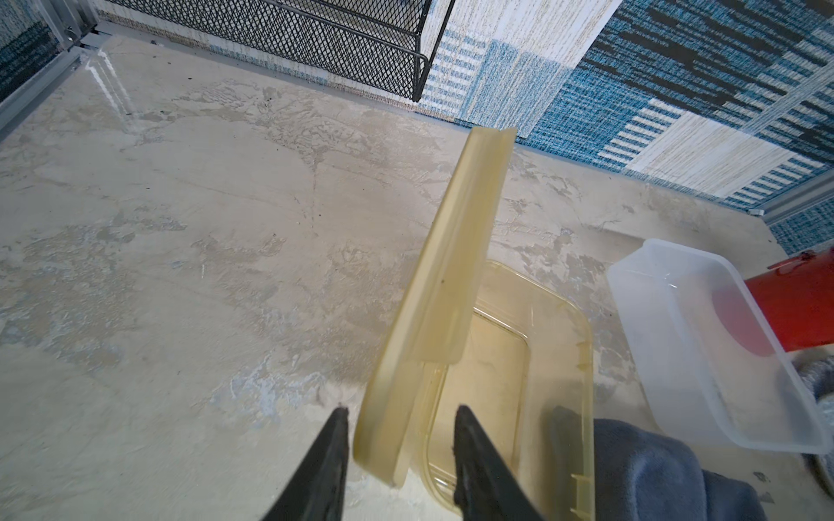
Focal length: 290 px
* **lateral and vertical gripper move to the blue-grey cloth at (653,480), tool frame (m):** right by 0.170 / down by 0.131
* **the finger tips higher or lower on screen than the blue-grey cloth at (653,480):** higher
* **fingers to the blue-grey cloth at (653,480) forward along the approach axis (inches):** 1.9
